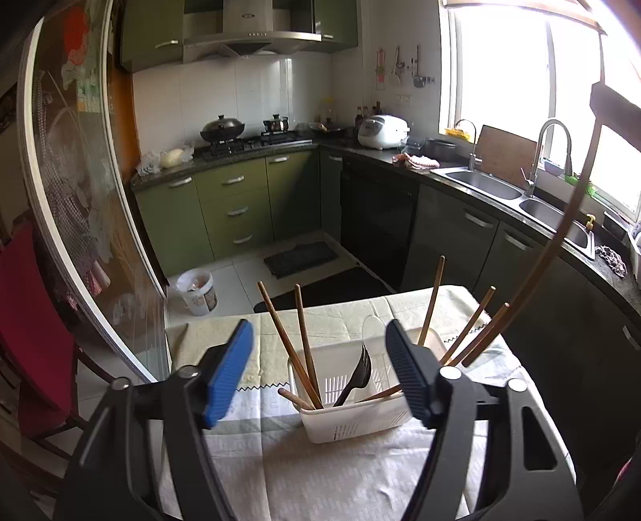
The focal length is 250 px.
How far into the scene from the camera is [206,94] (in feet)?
4.711

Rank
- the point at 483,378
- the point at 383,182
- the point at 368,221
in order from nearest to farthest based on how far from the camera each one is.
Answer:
the point at 483,378 → the point at 383,182 → the point at 368,221

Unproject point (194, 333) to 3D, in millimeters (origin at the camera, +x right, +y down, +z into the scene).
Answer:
(-232, 132, 410)

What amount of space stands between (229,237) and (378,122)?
1.240 m

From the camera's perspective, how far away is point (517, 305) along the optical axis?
125 mm

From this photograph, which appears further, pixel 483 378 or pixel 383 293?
pixel 383 293

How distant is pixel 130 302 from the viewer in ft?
2.710

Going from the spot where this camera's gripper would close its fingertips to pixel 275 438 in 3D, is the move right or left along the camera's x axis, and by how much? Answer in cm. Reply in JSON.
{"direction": "left", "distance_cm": 5.6}

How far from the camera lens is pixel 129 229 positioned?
3.447 feet

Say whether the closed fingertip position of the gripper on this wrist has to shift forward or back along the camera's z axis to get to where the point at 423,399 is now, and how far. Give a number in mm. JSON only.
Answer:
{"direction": "back", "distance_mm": 64}

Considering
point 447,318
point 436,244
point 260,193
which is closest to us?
point 447,318

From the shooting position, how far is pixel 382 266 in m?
1.438

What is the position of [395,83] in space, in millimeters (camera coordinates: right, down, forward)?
(562, -1309, 1393)

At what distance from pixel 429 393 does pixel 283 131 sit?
1.919 meters

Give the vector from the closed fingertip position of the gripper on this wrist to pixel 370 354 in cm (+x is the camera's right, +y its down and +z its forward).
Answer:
(4.9, 5.1, 8.7)

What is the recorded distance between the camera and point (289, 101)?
1.790 meters

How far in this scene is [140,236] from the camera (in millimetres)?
1205

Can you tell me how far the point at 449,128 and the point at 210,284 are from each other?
1794mm

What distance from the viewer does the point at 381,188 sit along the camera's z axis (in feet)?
3.942

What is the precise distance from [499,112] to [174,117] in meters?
2.229

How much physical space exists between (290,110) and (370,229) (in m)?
1.325

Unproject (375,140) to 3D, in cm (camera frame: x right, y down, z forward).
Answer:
(33.9, -72.8, 130.9)

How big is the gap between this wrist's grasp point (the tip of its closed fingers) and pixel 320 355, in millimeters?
98

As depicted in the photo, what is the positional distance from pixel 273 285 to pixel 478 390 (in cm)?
157.7

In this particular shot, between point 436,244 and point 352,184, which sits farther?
point 352,184

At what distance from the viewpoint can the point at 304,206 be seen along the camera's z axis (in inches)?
71.22
